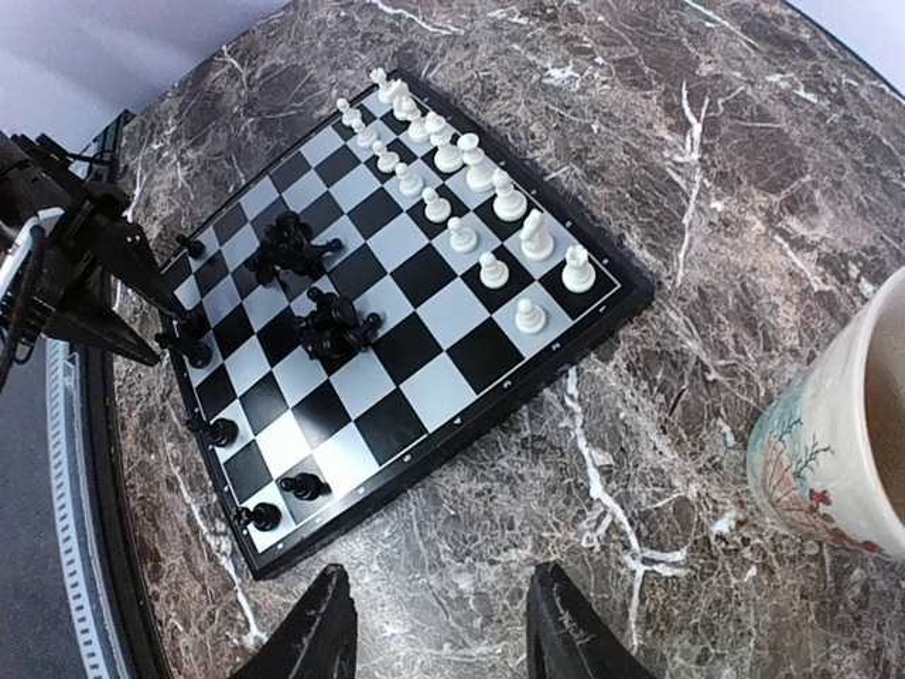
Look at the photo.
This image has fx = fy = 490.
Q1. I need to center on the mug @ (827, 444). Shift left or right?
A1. right

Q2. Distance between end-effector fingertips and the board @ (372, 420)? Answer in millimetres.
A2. 173

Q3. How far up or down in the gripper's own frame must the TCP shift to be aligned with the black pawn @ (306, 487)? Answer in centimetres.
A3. down by 9.6

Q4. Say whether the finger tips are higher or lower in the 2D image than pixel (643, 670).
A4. higher

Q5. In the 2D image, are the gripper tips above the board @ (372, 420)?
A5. no

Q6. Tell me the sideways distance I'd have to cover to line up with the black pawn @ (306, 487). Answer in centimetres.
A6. left by 7.5

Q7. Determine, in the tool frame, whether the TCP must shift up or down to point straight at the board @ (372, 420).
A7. down

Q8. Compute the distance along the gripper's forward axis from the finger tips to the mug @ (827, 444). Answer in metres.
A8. 0.021

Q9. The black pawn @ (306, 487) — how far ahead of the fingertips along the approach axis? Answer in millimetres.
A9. 132

